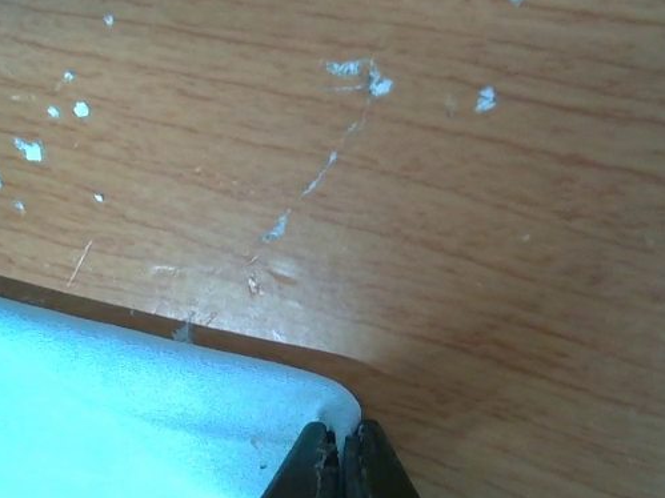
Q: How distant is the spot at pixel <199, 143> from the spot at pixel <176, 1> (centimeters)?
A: 2.4
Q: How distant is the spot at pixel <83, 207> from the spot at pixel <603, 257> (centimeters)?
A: 9.4
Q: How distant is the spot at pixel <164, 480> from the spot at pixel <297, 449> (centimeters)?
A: 4.4
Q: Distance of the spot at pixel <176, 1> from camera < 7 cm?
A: No.
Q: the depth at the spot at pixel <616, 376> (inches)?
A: 3.2
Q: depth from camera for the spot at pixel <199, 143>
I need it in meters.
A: 0.094
